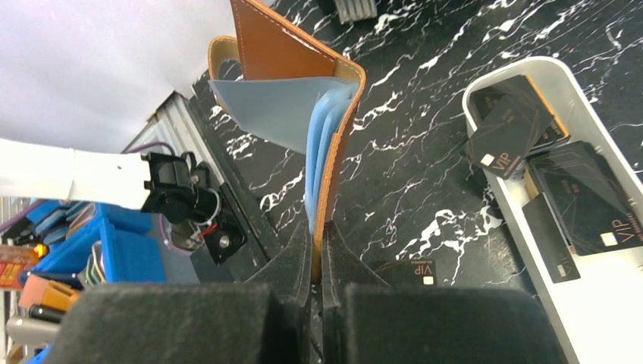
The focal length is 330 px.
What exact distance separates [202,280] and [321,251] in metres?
0.499

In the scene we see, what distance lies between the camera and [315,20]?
2.042 ft

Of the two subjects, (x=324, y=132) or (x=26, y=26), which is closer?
(x=324, y=132)

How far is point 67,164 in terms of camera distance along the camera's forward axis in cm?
38.5

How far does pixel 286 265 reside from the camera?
0.092 m

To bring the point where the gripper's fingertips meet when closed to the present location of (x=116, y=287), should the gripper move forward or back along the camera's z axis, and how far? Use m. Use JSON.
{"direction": "back", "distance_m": 0.116}

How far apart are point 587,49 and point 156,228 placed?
2.378 ft

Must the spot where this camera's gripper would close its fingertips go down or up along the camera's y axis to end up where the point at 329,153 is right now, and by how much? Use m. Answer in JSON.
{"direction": "up", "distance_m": 0.031}

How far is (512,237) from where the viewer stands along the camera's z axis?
37.1 cm

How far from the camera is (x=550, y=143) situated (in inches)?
12.62

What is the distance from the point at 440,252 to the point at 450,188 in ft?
0.271

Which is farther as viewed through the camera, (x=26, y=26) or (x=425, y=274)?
(x=26, y=26)

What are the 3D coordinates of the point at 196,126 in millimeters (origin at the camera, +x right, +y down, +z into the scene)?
(-259, -122, 677)

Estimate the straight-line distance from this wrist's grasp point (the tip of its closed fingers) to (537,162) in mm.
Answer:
291

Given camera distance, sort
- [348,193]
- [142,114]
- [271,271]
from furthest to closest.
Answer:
[142,114], [348,193], [271,271]

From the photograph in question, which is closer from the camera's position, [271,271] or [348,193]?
[271,271]

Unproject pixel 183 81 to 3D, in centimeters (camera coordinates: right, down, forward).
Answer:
(-30.7, -22.9, 72.3)

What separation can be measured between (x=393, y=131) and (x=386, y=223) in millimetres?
136

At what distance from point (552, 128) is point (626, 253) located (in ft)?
0.439

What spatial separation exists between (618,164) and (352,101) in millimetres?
297

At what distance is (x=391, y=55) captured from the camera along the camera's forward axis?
0.521 meters

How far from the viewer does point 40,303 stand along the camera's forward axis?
516 mm

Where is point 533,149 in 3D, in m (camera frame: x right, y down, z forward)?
(0.211, -0.036, 0.325)

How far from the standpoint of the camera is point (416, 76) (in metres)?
0.490

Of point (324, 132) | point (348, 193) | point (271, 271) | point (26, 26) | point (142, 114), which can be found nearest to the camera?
point (271, 271)

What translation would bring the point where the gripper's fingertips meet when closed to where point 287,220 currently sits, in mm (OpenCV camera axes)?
(-51, 35, 360)

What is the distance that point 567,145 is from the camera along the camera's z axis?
32.8cm
